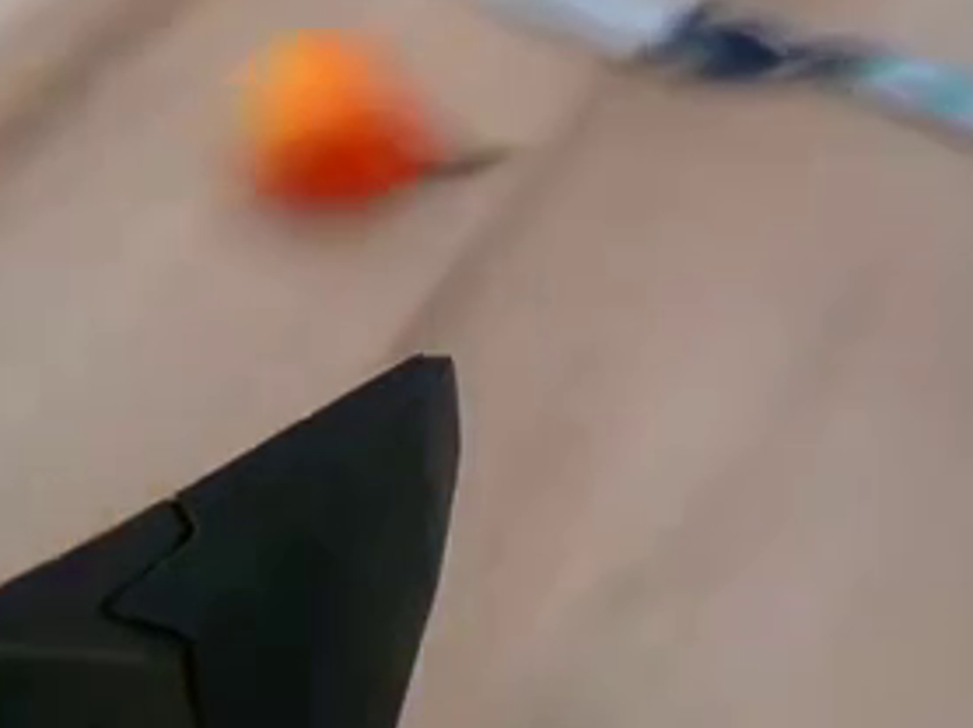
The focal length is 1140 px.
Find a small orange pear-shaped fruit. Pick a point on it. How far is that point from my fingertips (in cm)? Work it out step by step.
Where the fingertips would meet: pixel (761, 419), depth ~ 11.0 cm
Small orange pear-shaped fruit: pixel (341, 145), depth ~ 19.5 cm
Forward = object depth - fingertip depth = 19.5 - 11.0 = 8.5 cm
Right of the fingertips ~ -6.4 cm
Down from the fingertips ~ -3.2 cm
Straight-line distance = sqrt(forward**2 + right**2 + down**2) = sqrt(8.5**2 + (-6.4)**2 + (-3.2)**2) = 11.1 cm
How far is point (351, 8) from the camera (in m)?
0.23
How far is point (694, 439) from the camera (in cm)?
22.0
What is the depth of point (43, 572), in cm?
6.6
